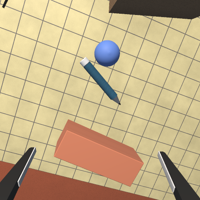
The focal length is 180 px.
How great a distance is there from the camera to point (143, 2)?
24.7cm

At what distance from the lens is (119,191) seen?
4.068 ft

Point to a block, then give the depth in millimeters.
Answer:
(98, 153), 289 millimeters

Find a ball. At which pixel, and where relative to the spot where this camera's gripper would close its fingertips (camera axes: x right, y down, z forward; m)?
[107,53], offset (0.014, -0.116, 0.123)

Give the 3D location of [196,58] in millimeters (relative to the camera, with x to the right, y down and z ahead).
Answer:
(185, -79, 342)

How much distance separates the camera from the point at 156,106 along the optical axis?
1.148ft

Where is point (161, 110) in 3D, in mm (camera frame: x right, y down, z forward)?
(121, 22, 353)

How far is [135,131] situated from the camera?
0.354 metres

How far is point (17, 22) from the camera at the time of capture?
0.285 metres

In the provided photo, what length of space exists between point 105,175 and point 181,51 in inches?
10.45

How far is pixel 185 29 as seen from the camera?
32.7 centimetres

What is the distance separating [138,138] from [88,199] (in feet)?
3.503

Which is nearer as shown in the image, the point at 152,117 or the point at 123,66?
the point at 123,66

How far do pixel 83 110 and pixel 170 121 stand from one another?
0.179 meters

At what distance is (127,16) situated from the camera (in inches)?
12.13

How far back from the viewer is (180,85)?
0.348 metres

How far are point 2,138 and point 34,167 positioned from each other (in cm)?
8.4

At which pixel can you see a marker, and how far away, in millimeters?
(99,80), 308 millimeters
